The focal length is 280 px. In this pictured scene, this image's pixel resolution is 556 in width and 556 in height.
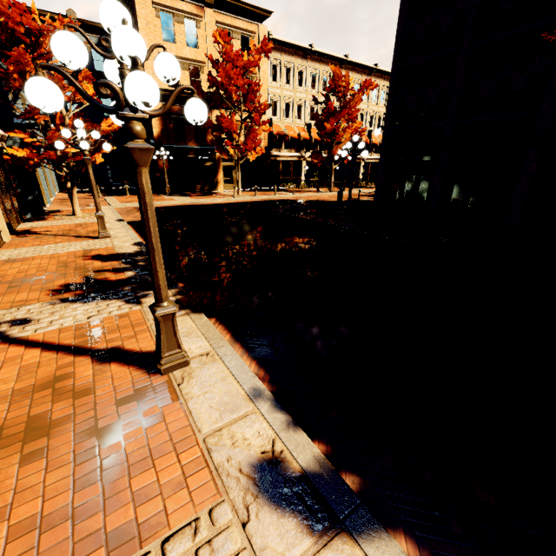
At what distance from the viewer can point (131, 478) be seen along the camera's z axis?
7.78ft

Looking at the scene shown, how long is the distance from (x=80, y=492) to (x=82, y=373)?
5.32 ft

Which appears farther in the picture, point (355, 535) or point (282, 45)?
point (282, 45)

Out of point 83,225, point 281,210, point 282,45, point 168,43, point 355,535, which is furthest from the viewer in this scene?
point 282,45

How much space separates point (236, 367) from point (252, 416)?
80 centimetres

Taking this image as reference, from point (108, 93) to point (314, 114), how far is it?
27.7m

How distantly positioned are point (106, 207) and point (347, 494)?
1931 centimetres

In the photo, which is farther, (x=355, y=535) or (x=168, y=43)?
(x=168, y=43)

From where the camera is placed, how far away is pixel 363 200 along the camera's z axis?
70.9 ft

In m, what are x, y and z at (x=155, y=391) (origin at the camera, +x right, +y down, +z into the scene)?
(-1.45, 1.33, 3.27)

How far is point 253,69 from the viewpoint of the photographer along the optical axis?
21125 millimetres

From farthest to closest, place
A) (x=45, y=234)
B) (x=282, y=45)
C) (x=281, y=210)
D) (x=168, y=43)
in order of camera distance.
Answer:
(x=282, y=45) → (x=168, y=43) → (x=281, y=210) → (x=45, y=234)

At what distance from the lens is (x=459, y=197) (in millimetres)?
11969

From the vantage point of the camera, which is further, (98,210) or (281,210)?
(281,210)

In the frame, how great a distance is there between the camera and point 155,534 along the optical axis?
201 centimetres

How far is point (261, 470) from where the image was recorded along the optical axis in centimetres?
241

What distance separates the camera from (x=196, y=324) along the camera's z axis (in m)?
4.57

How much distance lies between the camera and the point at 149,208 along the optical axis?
115 inches

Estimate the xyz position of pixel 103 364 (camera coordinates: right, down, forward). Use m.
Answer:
(-2.32, 1.15, 3.70)

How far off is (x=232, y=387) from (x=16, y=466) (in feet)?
6.54

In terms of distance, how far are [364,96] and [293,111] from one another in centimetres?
1134

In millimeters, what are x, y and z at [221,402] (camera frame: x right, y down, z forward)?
(-622, 1385, 3088)

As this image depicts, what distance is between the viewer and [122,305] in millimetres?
5191
